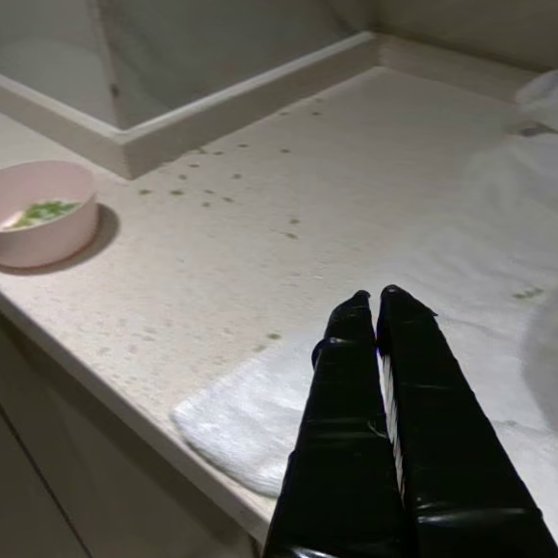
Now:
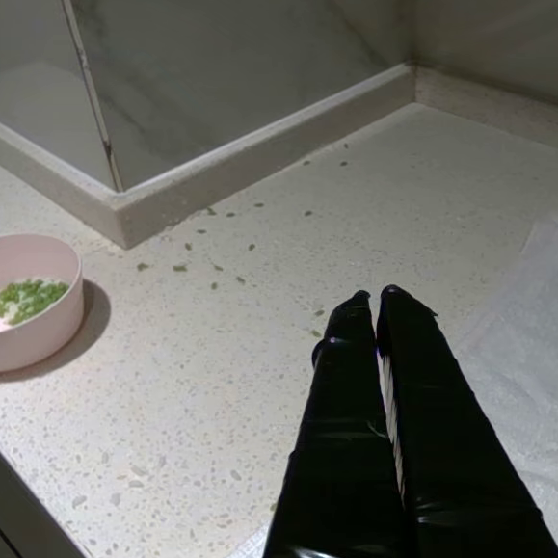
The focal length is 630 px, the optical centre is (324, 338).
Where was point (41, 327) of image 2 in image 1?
[66, 227]
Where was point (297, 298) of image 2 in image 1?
[276, 212]
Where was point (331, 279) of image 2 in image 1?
[304, 198]
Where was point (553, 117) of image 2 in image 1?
[496, 72]
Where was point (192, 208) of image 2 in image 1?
[185, 148]
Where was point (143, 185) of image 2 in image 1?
[144, 124]
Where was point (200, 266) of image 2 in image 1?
[194, 191]
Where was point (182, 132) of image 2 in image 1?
[176, 81]
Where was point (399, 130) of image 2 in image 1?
[364, 88]
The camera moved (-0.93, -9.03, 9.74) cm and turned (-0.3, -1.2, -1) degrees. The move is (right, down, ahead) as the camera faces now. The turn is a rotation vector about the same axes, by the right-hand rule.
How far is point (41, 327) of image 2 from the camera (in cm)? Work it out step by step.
Match in image 1: (66, 227)
Lens distortion: small
Corrected for the turn = (66, 227) rotated by (0.3, 1.2, 1) degrees = (83, 220)
Disparity in y = 220 - 327 = -107 px
Pixels from centre = 220 - 338 = -118 px
Depth = (focal length * move down - pixels from centre * move ahead) / disparity = (630 * (-9.03) - (-118) * 9.74) / (-107) = (-5688.9 - (-1149.32)) / (-107) = -4539.58 / (-107) = 42.4 cm
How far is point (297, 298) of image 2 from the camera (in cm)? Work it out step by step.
Match in image 1: (276, 212)
Lens distortion: small
Corrected for the turn = (276, 212) rotated by (0.3, 1.2, 1) degrees = (291, 208)
Disparity in y = 208 - 298 = -90 px
Pixels from centre = 208 - 338 = -130 px
Depth = (focal length * move down - pixels from centre * move ahead) / disparity = (630 * (-9.03) - (-130) * 9.74) / (-90) = (-5688.9 - (-1266.2)) / (-90) = -4422.7 / (-90) = 49.1 cm
